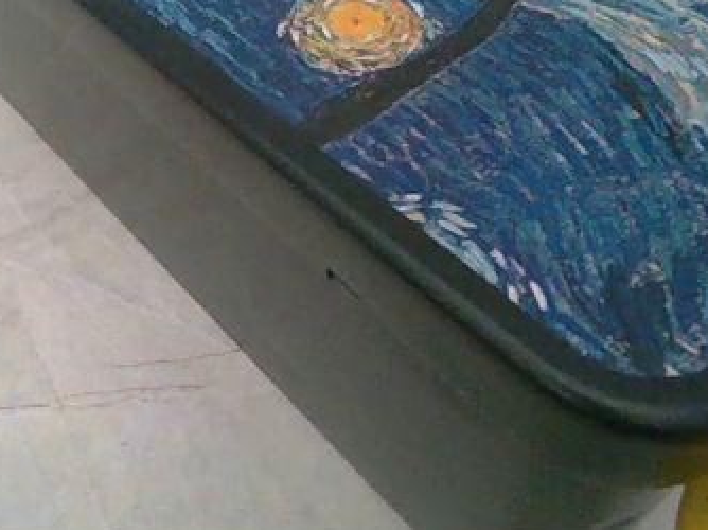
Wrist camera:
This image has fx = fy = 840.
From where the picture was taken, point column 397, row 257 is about 3.4 in away.
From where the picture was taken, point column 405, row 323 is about 3.6 in away.
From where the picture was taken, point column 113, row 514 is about 6.1 in away.
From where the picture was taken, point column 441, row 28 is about 4.1 in away.
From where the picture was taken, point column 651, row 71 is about 3.9 in away.
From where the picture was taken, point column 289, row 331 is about 5.4 in away.
